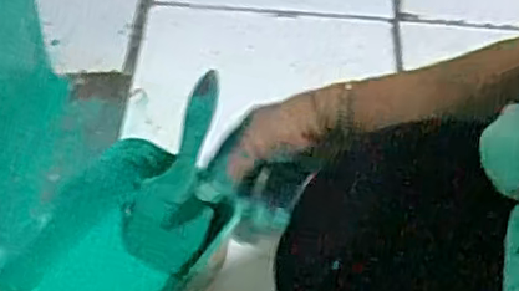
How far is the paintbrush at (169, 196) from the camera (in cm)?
65.5
